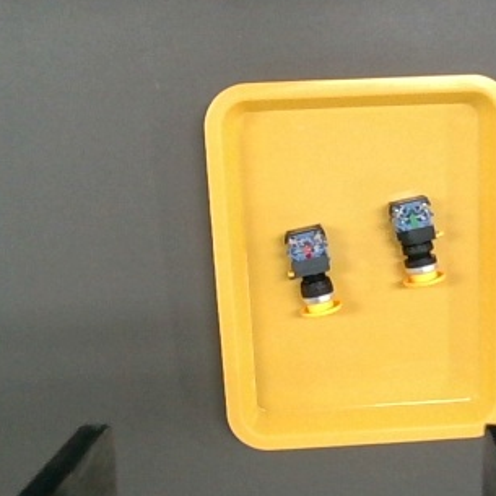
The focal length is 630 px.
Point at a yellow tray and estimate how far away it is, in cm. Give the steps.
Pixel: (408, 365)
Edge pixels: (357, 81), (371, 443)
Size in the image = √((371 - 357)² + (443 - 81)²) = 362 px
Physical size ≈ 33.0 cm
Distance from the camera = focal length · physical size / size in the image = 630 · 33.0 / 362 = 57.4 cm
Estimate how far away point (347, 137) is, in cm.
56.1
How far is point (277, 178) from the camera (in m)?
0.56
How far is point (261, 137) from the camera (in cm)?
55.8
